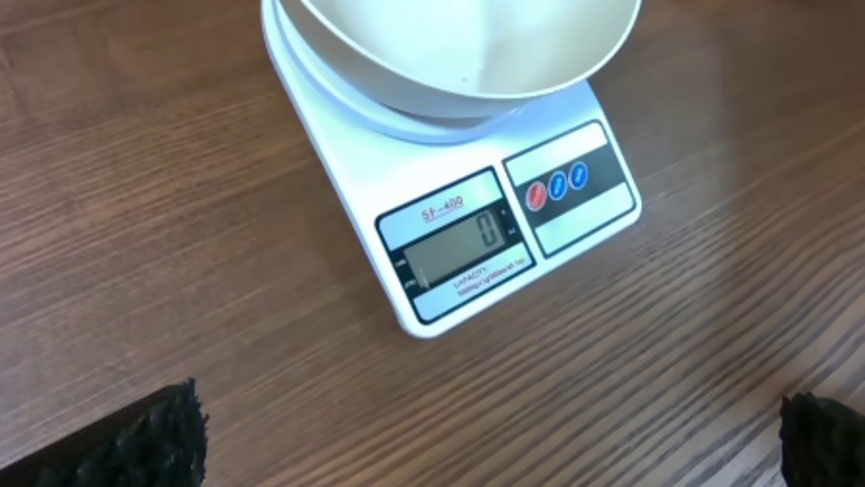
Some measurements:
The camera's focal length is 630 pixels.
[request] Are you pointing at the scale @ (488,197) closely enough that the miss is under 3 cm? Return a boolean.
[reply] false
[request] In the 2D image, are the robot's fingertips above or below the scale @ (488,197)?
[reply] below
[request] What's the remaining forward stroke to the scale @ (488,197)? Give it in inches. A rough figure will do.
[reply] 8 in
